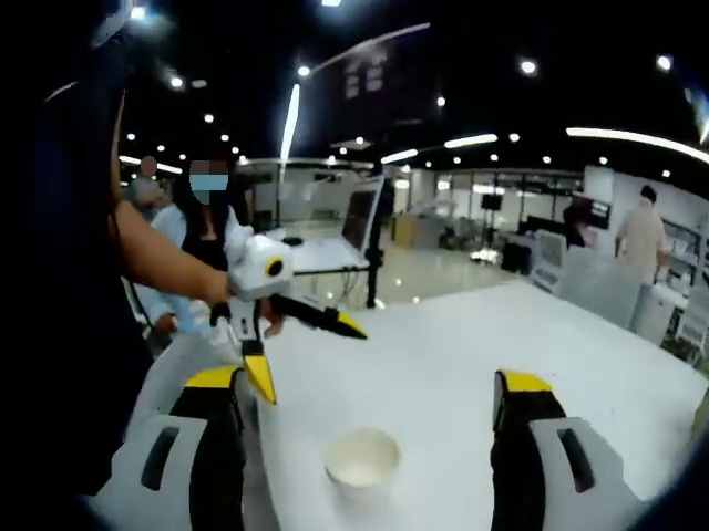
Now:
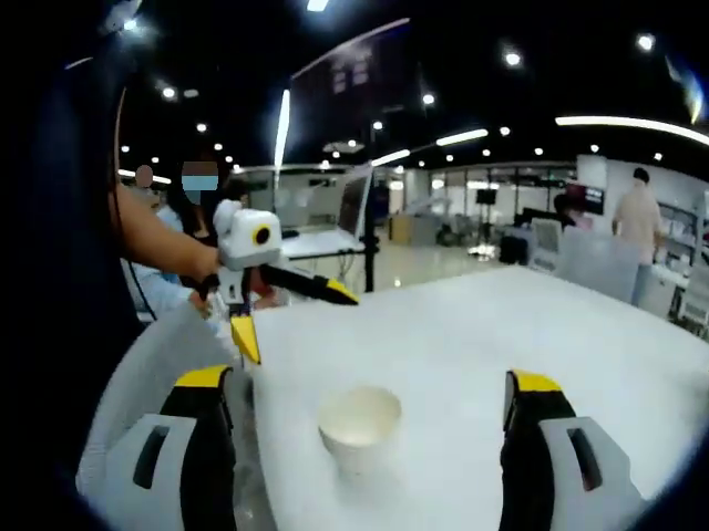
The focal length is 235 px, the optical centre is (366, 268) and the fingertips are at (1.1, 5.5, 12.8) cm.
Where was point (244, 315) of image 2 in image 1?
[258, 354]
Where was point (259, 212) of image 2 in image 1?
[272, 242]
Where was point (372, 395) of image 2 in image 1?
[373, 439]
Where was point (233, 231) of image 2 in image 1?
[245, 262]
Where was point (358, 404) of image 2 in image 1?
[360, 447]
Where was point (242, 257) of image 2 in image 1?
[254, 289]
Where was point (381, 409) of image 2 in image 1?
[381, 456]
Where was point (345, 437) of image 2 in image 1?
[348, 476]
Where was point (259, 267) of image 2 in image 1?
[270, 296]
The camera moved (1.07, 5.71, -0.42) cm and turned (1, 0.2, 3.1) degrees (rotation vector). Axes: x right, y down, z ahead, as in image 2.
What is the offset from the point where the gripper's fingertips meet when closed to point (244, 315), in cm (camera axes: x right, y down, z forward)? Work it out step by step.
In image 1: (258, 354)
Lens distortion: too large to triangulate
Depth ≈ 20.0 cm
Right of the camera ≈ -11.7 cm
Down from the camera ≈ 4.5 cm
From the fingertips = (right, down, depth) - fingertips = (-11.7, 4.5, 20.0) - (1.1, 5.5, 12.8) = (-12.8, -1.0, 7.2) cm
Between the fingers? no
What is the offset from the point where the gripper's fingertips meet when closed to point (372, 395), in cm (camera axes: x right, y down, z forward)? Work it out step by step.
In image 1: (373, 439)
Lens distortion: too large to triangulate
Depth ≈ 18.9 cm
Right of the camera ≈ 0.5 cm
Down from the camera ≈ 11.4 cm
From the fingertips = (right, down, depth) - fingertips = (0.5, 11.4, 18.9) - (1.1, 5.5, 12.8) = (-0.6, 5.9, 6.1) cm
Between the fingers? no
